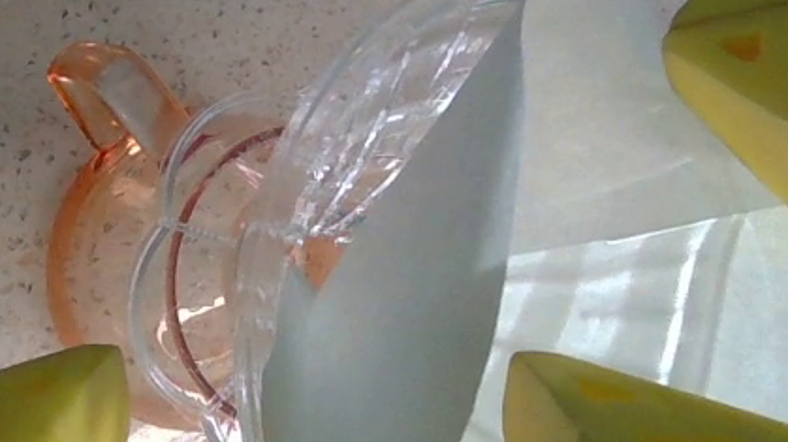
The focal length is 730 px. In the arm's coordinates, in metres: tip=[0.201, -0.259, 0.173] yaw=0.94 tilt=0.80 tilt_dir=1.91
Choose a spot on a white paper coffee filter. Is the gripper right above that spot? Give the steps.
White paper coffee filter: at (399, 311)
Spot straight below the gripper: (314, 388)
Gap right in the picture ~ 0.007 m
Gap up in the picture ~ 0.010 m
Picture right, in the arm's axes = (cos(yaw), sin(yaw)) = (cos(0.94), sin(0.94)) = (0.590, 0.808)
Picture up, in the arm's axes = (-sin(yaw), cos(yaw)) = (-0.808, 0.590)
Move = gap right * picture right + gap up * picture up = 0.007 * (0.590, 0.808) + 0.010 * (-0.808, 0.590) = (-0.004, 0.012) m
New position = tip + move = (0.201, -0.259) + (-0.004, 0.012) = (0.197, -0.247) m
Distance to move = sqrt((-0.004)**2 + 0.012**2) = 0.013 m
Lined up (within 0.02 m)? 0.013 < 0.02, so yes
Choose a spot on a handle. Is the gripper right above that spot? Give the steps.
Handle: at (108, 93)
Spot straight below the gripper: (314, 388)
Gap right in the picture ~ -0.006 m
Gap up in the picture ~ 0.054 m
Picture right, in the arm's axes = (cos(yaw), sin(yaw)) = (cos(0.94), sin(0.94)) = (0.590, 0.808)
Picture up, in the arm's axes = (-sin(yaw), cos(yaw)) = (-0.808, 0.590)
Move = gap right * picture right + gap up * picture up = -0.006 * (0.590, 0.808) + 0.054 * (-0.808, 0.590) = (-0.047, 0.027) m
New position = tip + move = (0.201, -0.259) + (-0.047, 0.027) = (0.154, -0.232) m
Distance to move = sqrt((-0.047)**2 + 0.027**2) = 0.054 m
Lined up (within 0.02 m)? 0.054 >= 0.02, so no
